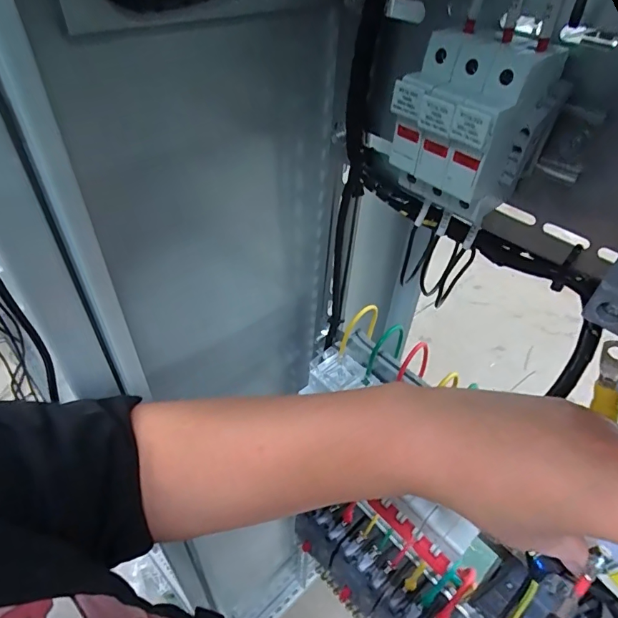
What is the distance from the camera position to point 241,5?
0.783 ft

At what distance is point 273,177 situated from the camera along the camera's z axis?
0.389 metres

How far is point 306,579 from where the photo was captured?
1.144m

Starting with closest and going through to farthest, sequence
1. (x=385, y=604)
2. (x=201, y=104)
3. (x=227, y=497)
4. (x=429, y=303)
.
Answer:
(x=227, y=497)
(x=201, y=104)
(x=385, y=604)
(x=429, y=303)

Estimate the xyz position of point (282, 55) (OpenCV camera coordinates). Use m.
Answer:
(-0.018, -0.172, 0.293)

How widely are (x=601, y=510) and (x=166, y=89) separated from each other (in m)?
0.319

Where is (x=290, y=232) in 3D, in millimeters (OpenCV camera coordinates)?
(-19, -77, 439)

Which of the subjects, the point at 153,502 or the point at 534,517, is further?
the point at 153,502

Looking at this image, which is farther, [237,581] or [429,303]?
[429,303]

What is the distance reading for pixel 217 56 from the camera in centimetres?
26.3

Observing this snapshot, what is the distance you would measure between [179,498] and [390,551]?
0.436 meters

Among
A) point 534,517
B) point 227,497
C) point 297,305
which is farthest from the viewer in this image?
point 297,305

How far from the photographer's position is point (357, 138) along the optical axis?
313 millimetres

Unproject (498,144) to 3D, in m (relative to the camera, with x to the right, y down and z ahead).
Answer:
(0.088, -0.076, 0.200)

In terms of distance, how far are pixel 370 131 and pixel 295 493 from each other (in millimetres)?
250

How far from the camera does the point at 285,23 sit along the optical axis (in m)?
0.274

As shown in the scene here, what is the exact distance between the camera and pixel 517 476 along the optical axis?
18.9 centimetres

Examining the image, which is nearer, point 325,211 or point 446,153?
point 446,153

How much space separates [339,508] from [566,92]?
22.42 inches

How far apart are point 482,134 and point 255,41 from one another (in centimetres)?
16.6

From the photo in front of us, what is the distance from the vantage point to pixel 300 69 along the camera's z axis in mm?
310

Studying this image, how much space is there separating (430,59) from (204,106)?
163mm

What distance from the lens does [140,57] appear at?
0.227 meters
